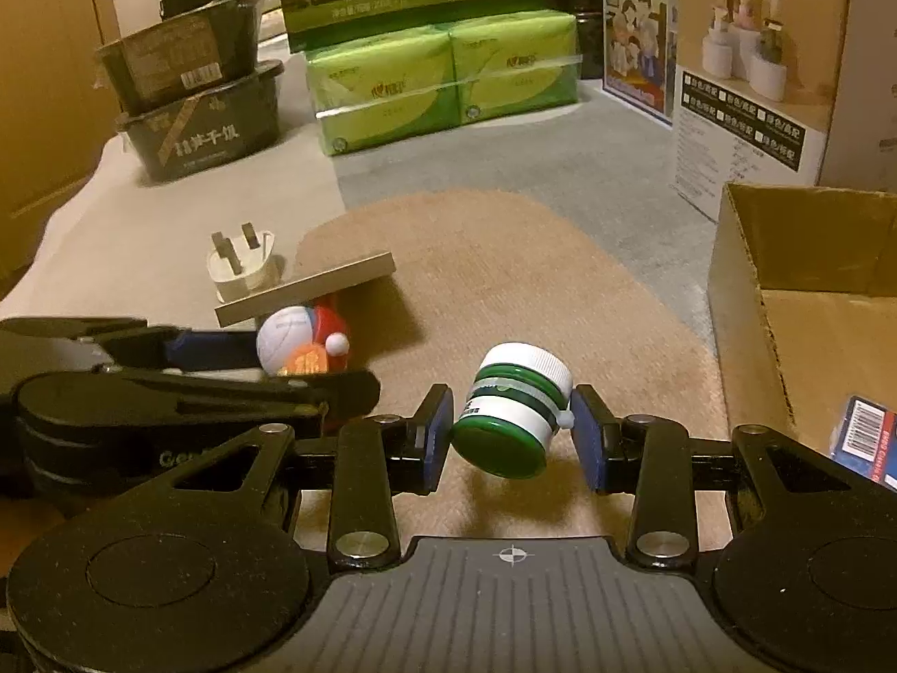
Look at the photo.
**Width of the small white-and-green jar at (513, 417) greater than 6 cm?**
nope

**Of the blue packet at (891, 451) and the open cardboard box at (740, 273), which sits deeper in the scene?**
open cardboard box

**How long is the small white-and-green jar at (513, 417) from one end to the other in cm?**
3.7

